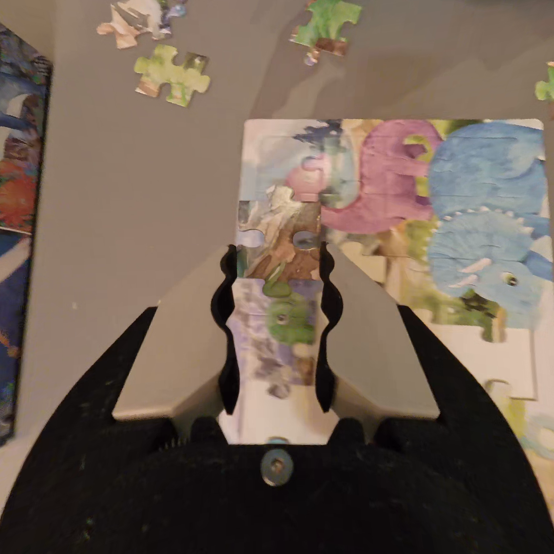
The grey table at (130, 198) vs the spot at pixel (269, 231): is the first one nearer the camera?
A) Yes
B) No
B) No
What's the straight distance from the spot at pixel (437, 357) over to the grey table at (130, 198)?
A) 0.134 m
B) 0.226 m
C) 0.640 m
D) 0.380 m
B) 0.226 m
The spot at pixel (284, 132) farther than the spot at pixel (333, 307) by?
A) 0.111 m
B) 0.160 m
C) 0.077 m
A) 0.111 m
Please tell me the depth of the half-built dinosaur puzzle at (452, 198) as seen from the camera.
A) 0.195 m
B) 0.639 m
C) 0.353 m
D) 1.156 m
A) 0.195 m
Give me the depth of the spot at pixel (71, 127).
A) 0.107 m
B) 0.229 m
C) 0.487 m
B) 0.229 m
i need the depth for the spot at pixel (485, 265)
A) 0.417 m
B) 0.187 m
C) 0.279 m
D) 0.625 m
B) 0.187 m
Depth to the spot at pixel (305, 230), please.
A) 0.053 m
B) 0.031 m
C) 0.089 m
D) 0.150 m
D) 0.150 m
